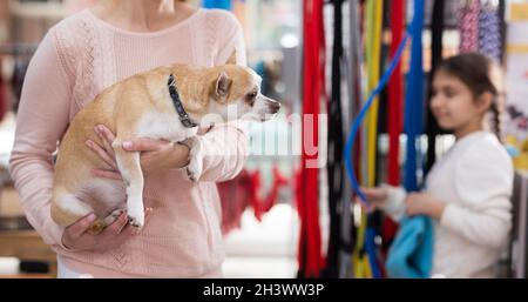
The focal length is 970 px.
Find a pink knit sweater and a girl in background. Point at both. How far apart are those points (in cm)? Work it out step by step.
Pink knit sweater: pixel (168, 194), depth: about 196.0 cm
Girl in background: pixel (464, 173), depth: about 241.5 cm
Gap in the image plane: about 69.3 cm
Depth gap = 241.5 - 196.0 = 45.5 cm
Straight-line distance = sqrt(gap in the image plane^2 + depth gap^2) = sqrt(69.3^2 + 45.5^2) = 82.9 cm
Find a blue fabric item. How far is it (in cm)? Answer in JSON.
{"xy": [412, 249], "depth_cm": 249.8}
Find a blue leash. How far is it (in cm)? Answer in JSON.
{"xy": [364, 113], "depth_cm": 256.0}
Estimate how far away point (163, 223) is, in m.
1.986
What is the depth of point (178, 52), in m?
1.904
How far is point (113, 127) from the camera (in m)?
1.831
